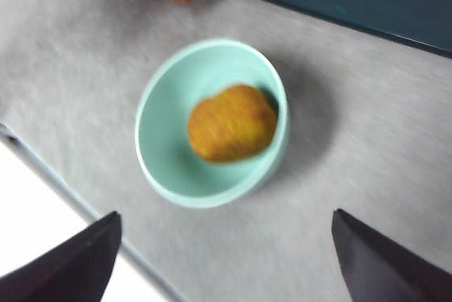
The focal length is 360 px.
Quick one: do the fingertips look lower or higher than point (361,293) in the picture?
higher
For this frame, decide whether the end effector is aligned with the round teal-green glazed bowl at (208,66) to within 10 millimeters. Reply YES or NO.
NO
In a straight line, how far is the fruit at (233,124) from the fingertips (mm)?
139
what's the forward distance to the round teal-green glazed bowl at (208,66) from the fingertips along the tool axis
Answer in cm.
19.0
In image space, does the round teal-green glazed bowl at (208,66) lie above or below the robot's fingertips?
above
